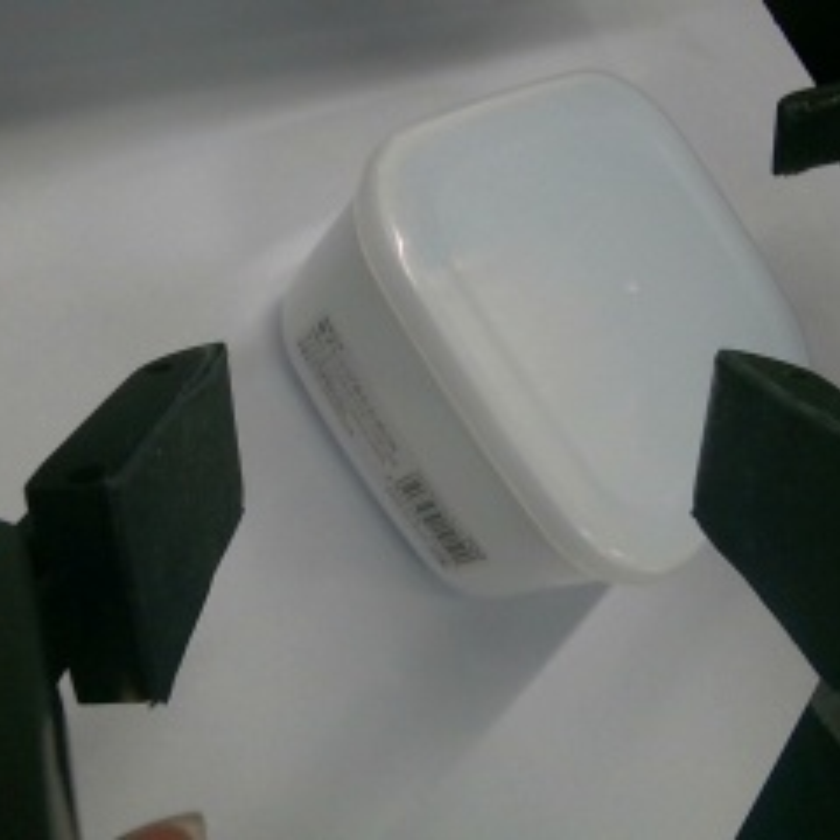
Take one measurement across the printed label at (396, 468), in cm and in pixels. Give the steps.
Real size ≈ 6.6 cm
Edges: (308, 335), (461, 565)
Apparent size = √((461 - 308)² + (565 - 335)²) = 276 px
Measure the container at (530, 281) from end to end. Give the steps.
Real size ≈ 10.8 cm
Edges: (407, 132), (684, 557)
Apparent size = √((684 - 407)² + (557 - 132)²) = 507 px
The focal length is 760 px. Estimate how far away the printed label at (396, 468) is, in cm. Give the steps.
Depth = focal length × real size / apparent size = 760 × 6.6 / 276 = 18.2 cm
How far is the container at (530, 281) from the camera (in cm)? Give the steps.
Depth = focal length × real size / apparent size = 760 × 10.8 / 507 = 16.2 cm
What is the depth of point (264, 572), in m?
0.179
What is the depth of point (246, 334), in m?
0.199
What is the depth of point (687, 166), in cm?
21.6
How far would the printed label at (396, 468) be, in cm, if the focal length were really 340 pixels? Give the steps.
Depth = focal length × real size / apparent size = 340 × 6.6 / 276 = 8.1 cm
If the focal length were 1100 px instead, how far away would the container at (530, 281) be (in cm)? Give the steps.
Depth = focal length × real size / apparent size = 1100 × 10.8 / 507 = 23.4 cm
